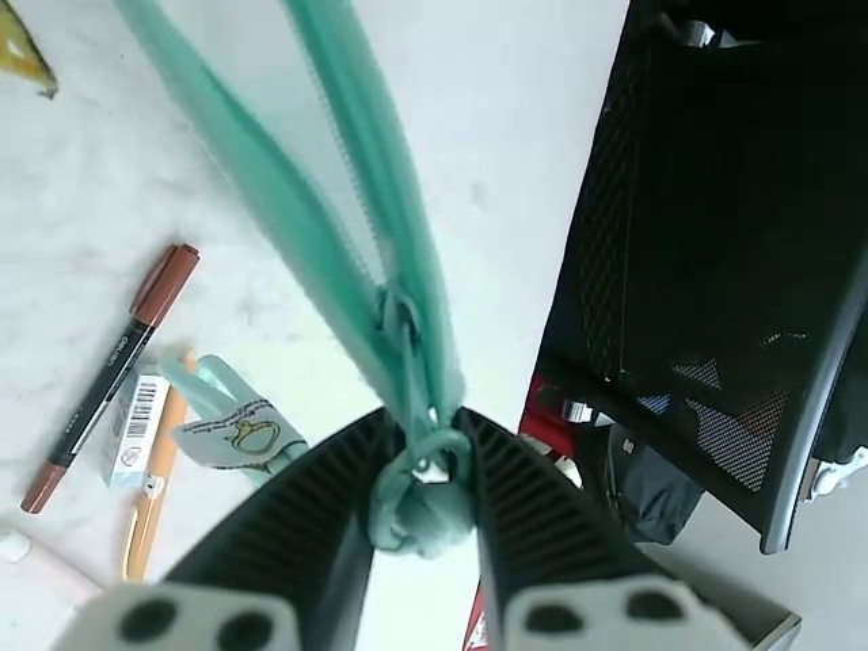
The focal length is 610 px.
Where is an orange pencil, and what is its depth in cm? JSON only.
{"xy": [148, 502], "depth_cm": 31.9}
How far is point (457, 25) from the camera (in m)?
0.35
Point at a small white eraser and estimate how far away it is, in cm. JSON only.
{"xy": [137, 429], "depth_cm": 29.4}
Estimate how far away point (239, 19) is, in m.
0.27
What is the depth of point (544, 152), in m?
0.43
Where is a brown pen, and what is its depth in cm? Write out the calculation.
Pixel: (115, 361)
Edges: (22, 508), (188, 244)
Span in the image = √((188 - 22)² + (508 - 244)²) = 312 px
True span ≈ 14.7 cm
Distance from the camera = focal length · true span / span in the image = 610 · 14.7 / 312 = 28.7 cm
